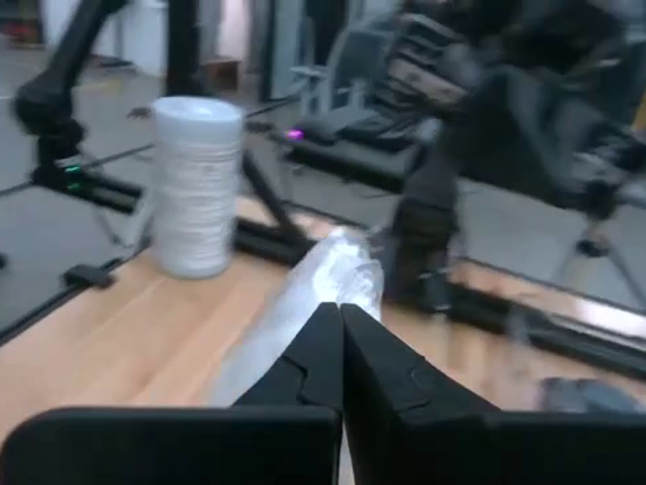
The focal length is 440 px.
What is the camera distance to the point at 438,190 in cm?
54.9

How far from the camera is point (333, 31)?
12.688 feet

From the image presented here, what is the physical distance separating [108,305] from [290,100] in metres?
4.637

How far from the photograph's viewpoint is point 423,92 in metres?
0.272

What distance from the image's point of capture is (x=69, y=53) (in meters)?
0.639

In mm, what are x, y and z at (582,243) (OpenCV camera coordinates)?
(638, 2, 1099)

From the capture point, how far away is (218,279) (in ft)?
1.897

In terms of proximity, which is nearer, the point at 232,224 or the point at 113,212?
the point at 232,224

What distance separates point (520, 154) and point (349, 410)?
0.199m

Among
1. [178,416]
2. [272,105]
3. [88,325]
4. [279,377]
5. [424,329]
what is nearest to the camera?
[178,416]

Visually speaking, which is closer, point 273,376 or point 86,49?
point 273,376

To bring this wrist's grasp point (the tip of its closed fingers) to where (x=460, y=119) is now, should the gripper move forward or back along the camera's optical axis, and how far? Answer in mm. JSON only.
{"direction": "forward", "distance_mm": 157}

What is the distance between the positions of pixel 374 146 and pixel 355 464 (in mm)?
1020

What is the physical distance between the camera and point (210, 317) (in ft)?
1.670

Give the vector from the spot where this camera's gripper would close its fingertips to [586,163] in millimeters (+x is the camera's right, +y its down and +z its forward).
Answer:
(167, -71, 182)

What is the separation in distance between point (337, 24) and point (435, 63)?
398.9 centimetres

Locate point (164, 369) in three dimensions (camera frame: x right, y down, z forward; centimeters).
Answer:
(-15.8, 12.7, 42.6)

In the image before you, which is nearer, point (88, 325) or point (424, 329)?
point (88, 325)

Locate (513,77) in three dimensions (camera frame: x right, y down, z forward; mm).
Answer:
(104, -90, 243)

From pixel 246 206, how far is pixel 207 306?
277 millimetres

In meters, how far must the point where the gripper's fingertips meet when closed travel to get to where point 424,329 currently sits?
0.486

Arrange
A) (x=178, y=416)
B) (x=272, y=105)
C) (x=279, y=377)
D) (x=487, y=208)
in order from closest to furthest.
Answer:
1. (x=178, y=416)
2. (x=279, y=377)
3. (x=487, y=208)
4. (x=272, y=105)

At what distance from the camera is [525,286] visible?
0.726 metres

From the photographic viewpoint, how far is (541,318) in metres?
0.615

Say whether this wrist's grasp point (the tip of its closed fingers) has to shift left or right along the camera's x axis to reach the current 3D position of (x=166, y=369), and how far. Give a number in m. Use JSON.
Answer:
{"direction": "left", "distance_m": 0.162}

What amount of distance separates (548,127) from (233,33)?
218.98 inches

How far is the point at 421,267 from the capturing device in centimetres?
58.6
